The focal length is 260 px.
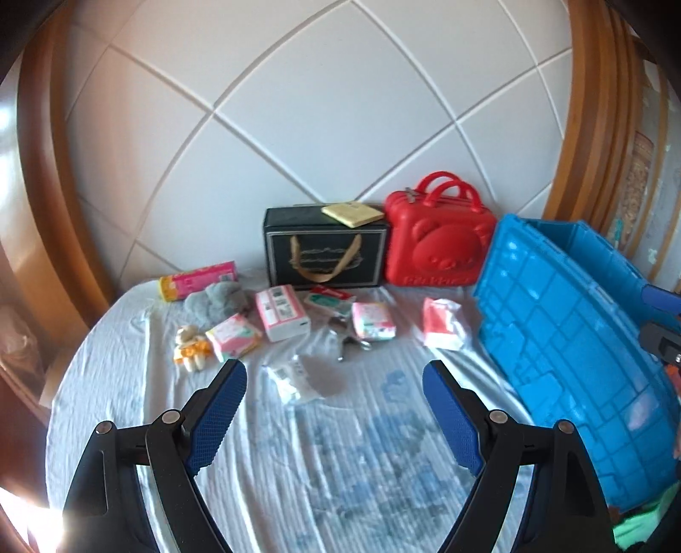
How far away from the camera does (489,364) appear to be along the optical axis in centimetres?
48.8

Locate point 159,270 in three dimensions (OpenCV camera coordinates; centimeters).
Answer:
(-54.0, -6.3, 67.5)

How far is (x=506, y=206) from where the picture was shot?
726 mm

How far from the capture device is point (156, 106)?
0.388 meters

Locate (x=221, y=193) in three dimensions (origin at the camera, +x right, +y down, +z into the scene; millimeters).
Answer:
(-284, -241, 578)

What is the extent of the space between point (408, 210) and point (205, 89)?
0.543 metres

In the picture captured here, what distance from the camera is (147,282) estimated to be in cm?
62.1

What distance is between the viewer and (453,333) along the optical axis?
0.492 metres

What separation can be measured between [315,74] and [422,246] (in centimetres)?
46.7

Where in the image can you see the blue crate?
[566,340]

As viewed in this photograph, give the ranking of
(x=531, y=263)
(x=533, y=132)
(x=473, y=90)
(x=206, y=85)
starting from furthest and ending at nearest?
(x=533, y=132) → (x=473, y=90) → (x=206, y=85) → (x=531, y=263)

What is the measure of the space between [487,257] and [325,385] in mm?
391

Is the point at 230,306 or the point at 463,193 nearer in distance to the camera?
the point at 230,306

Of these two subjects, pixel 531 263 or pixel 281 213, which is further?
pixel 281 213

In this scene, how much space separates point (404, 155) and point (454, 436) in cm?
66.1

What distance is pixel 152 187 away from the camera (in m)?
0.516

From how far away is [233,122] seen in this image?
0.472 m

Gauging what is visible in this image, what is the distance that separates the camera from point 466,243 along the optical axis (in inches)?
22.37
